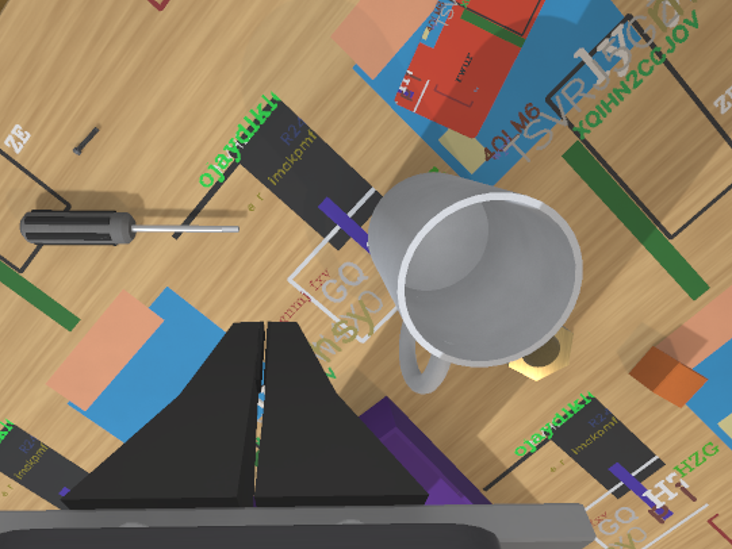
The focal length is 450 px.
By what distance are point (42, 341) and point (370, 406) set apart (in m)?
0.231

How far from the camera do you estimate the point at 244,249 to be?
0.925 feet

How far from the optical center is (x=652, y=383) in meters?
0.323

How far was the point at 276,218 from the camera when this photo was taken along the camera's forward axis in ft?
0.915

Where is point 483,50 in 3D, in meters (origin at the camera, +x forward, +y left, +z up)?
(0.266, -0.064, 0.126)

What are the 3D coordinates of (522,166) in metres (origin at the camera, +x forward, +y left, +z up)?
(0.290, -0.092, 0.065)

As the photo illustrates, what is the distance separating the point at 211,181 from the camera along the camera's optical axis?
267 millimetres

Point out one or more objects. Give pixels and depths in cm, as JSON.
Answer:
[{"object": "mug", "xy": [471, 272], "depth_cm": 30.0}, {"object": "bolt", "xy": [85, 141], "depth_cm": 24.7}, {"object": "block", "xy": [667, 377], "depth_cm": 31.8}, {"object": "card", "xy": [471, 42], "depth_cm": 26.4}, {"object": "screwdriver", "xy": [95, 227], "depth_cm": 24.7}, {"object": "nut", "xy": [547, 356], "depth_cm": 31.6}]

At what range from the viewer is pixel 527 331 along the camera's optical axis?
0.221 meters

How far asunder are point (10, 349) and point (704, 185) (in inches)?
18.15

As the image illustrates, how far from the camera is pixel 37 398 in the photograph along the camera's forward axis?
0.294 metres

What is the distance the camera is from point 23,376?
11.33 inches

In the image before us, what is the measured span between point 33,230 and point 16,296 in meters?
0.061

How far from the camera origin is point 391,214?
24.2 cm

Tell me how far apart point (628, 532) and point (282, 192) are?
14.93 inches
